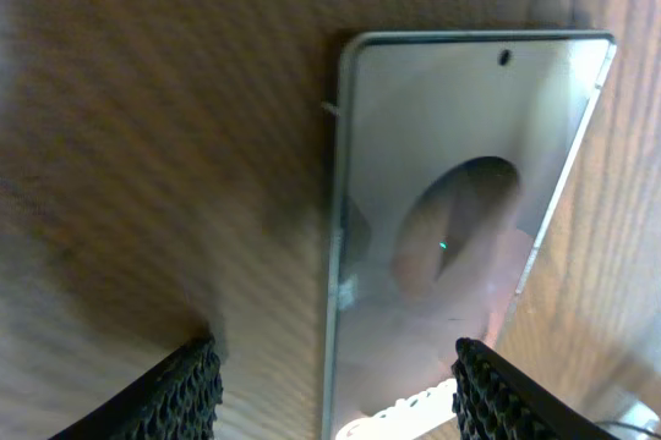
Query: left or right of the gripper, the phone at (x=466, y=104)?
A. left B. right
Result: B
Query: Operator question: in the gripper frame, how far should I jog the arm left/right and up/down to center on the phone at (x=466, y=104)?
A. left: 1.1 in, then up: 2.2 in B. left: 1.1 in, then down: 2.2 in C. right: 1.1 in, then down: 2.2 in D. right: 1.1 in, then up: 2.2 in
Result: D
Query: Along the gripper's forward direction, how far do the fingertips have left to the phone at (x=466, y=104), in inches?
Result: 0.7 in
